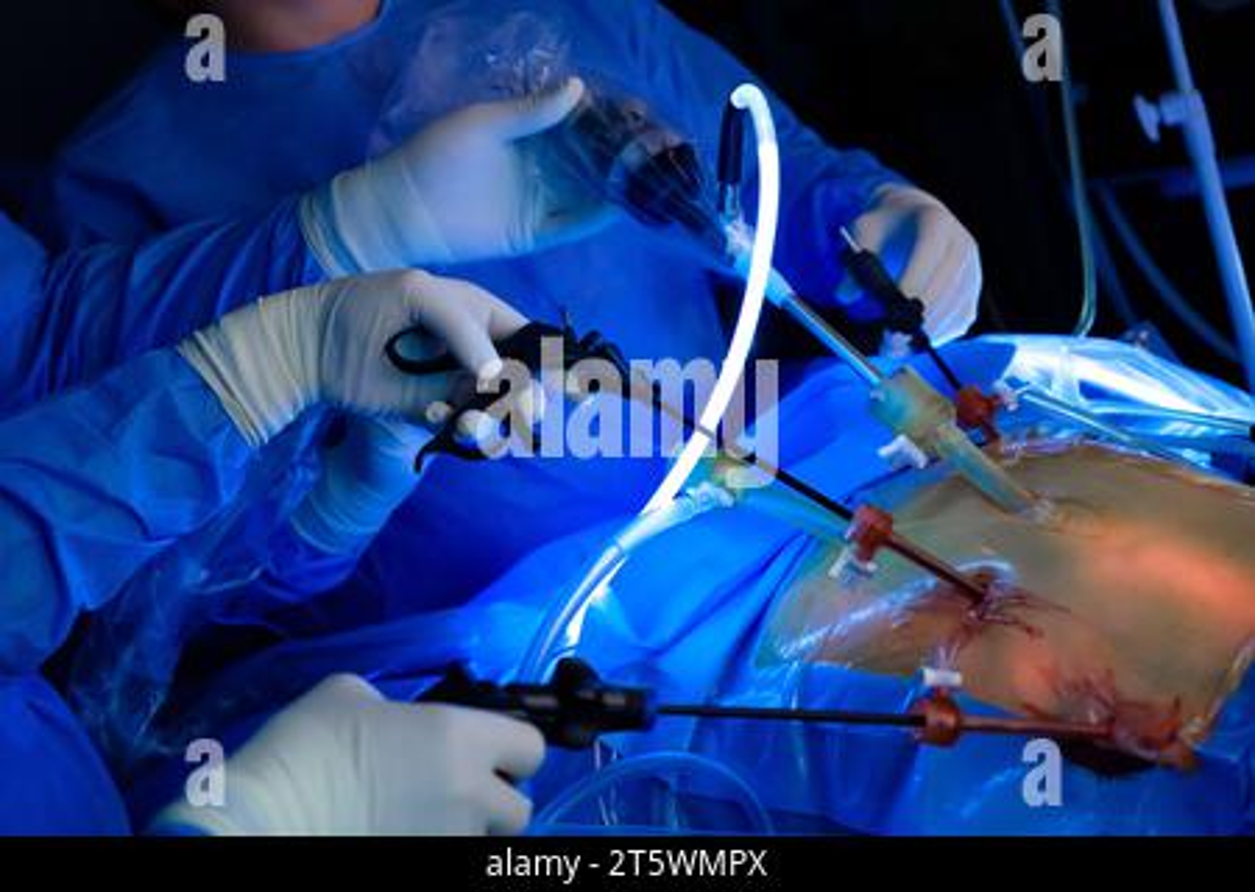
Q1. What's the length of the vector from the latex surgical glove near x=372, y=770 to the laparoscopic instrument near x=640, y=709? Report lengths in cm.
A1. ~12.5 centimetres

